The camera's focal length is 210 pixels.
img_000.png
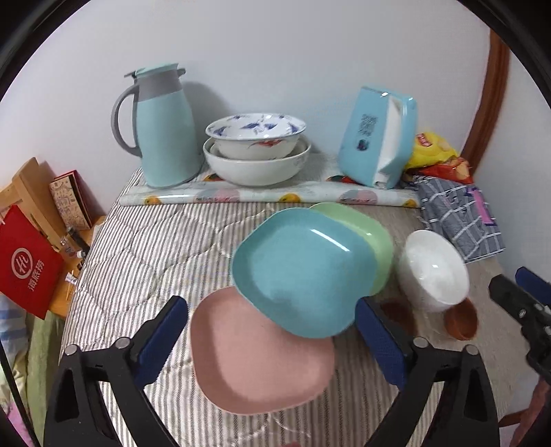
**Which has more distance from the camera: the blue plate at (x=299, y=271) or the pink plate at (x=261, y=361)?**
the blue plate

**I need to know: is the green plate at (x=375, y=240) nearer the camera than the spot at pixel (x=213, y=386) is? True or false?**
false

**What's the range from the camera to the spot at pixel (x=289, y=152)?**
33.9 centimetres

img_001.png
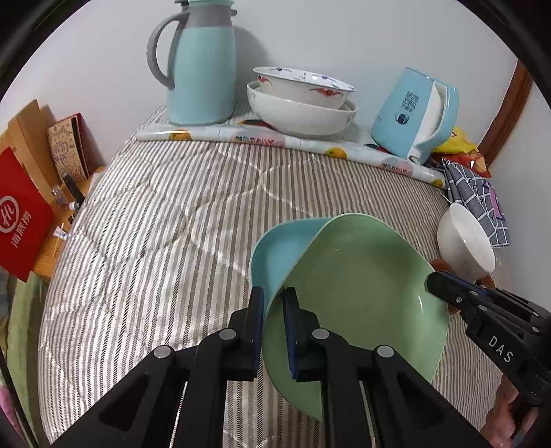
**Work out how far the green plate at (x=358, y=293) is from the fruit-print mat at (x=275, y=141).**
24.3 centimetres

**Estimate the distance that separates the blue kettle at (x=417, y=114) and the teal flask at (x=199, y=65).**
38.4 centimetres

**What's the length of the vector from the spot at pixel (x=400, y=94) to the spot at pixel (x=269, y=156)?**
29.9 centimetres

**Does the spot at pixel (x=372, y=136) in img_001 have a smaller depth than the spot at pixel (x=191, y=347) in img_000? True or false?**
false

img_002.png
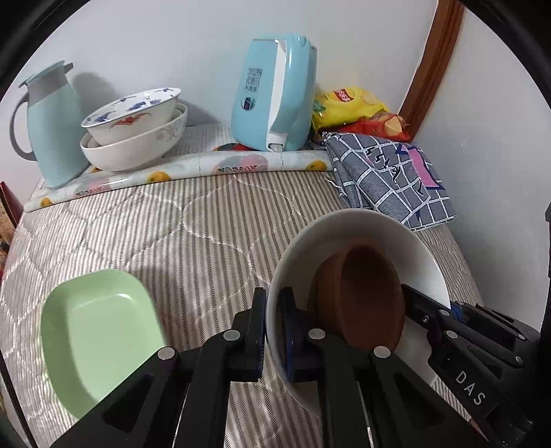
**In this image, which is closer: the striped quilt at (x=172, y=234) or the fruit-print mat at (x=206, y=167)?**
the striped quilt

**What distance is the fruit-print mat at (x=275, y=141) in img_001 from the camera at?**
29.2 centimetres

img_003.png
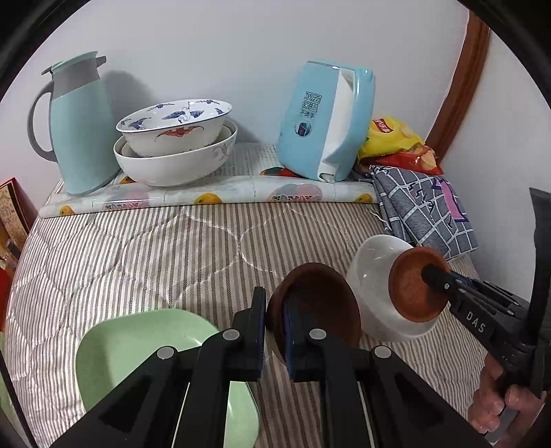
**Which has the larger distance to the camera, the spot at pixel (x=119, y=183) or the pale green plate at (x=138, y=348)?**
the spot at pixel (x=119, y=183)

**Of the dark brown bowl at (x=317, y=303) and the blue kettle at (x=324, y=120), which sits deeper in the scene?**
the blue kettle

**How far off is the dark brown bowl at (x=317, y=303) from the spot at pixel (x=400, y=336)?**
9.4 centimetres

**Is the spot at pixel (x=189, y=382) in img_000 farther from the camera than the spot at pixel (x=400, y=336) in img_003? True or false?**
true

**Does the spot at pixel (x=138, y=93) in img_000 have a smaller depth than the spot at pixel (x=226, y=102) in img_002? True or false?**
true

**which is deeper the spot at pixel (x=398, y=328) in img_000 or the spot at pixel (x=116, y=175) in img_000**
the spot at pixel (x=116, y=175) in img_000

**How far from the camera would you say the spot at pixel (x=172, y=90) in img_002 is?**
27.8 centimetres

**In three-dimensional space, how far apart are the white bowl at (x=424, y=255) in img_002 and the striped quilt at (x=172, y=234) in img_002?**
25.2 centimetres

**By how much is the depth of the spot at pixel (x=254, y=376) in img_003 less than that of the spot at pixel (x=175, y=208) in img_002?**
19.2 centimetres

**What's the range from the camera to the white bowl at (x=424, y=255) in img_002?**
11.7 centimetres

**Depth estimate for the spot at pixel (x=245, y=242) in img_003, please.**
25.5 centimetres

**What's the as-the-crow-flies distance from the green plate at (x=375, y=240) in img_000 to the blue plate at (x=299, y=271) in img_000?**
14.2 centimetres

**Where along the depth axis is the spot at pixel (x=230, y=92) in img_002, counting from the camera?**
35.6 centimetres

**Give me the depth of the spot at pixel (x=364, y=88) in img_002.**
39.4 centimetres

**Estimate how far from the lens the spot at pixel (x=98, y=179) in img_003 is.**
25.7 centimetres

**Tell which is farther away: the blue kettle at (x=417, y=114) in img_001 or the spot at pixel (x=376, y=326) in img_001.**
the blue kettle at (x=417, y=114) in img_001

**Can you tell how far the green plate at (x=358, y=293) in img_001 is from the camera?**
14.8 centimetres

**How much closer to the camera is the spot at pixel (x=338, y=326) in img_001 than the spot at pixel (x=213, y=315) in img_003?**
5.8 centimetres

